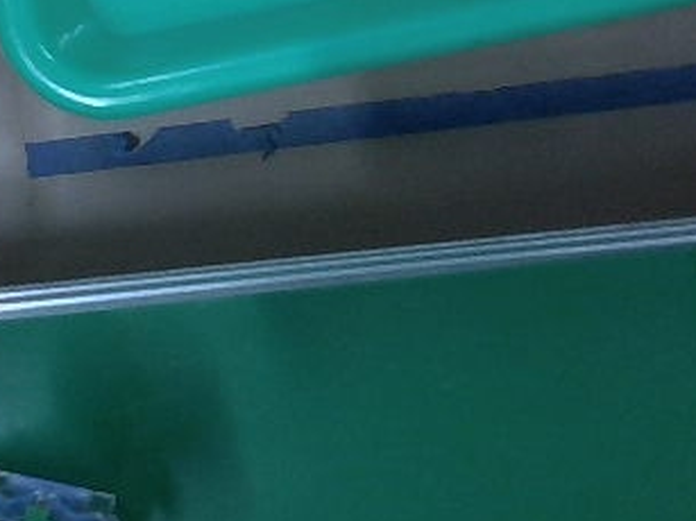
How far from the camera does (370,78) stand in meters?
0.296

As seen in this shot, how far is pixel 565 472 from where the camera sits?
0.808 feet

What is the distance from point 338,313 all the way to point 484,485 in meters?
0.052

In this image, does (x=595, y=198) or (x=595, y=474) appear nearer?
(x=595, y=474)

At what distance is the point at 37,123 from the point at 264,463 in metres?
0.120

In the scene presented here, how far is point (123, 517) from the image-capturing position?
9.47 inches

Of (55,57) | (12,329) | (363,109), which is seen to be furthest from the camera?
(363,109)

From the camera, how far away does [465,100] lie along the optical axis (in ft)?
0.982

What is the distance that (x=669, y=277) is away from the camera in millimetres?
240

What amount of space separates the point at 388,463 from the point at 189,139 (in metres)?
0.110

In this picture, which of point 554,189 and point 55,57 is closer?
point 55,57

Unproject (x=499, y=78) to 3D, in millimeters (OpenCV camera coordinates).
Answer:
(41, -50, 299)

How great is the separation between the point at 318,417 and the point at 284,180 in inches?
3.31

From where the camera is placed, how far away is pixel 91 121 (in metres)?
0.291

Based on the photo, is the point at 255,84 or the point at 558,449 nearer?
the point at 558,449

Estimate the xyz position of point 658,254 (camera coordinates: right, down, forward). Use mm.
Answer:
(67, -1, 239)

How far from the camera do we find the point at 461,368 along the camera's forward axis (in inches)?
9.48

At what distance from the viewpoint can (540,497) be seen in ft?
0.810

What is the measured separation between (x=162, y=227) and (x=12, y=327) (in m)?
0.075

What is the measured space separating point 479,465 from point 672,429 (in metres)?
0.043

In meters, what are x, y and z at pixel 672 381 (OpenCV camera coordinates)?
(0.071, 0.027, 0.244)

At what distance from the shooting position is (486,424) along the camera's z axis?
243 millimetres

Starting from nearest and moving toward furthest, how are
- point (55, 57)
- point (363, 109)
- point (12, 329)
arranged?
1. point (12, 329)
2. point (55, 57)
3. point (363, 109)
